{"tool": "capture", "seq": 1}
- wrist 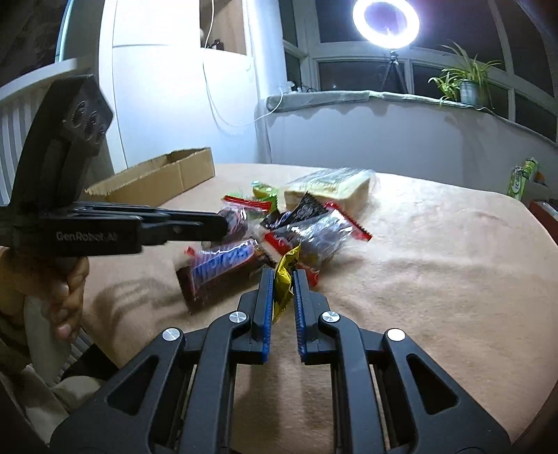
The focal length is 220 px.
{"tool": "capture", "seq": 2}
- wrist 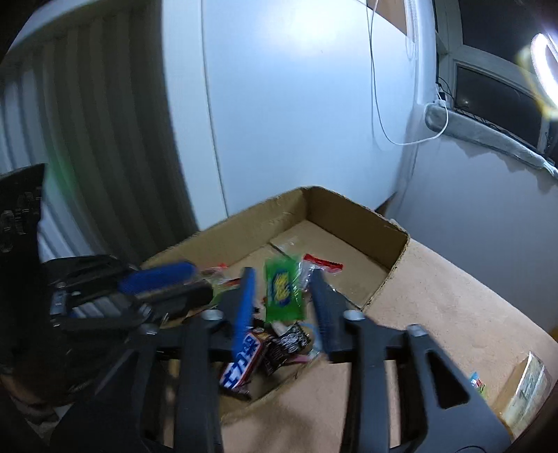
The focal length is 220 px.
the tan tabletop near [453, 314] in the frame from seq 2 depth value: 17.9 cm.
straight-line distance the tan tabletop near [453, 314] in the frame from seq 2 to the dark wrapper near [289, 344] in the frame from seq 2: 20.5 cm.
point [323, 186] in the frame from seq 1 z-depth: 24.8 cm.
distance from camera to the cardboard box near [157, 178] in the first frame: 31.4 cm.
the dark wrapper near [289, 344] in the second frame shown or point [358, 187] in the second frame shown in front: The dark wrapper near [289, 344] in the second frame shown.
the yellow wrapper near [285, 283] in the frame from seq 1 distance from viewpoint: 11.3 cm.
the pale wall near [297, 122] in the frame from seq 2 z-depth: 26.0 cm.
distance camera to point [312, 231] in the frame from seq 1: 16.6 cm.
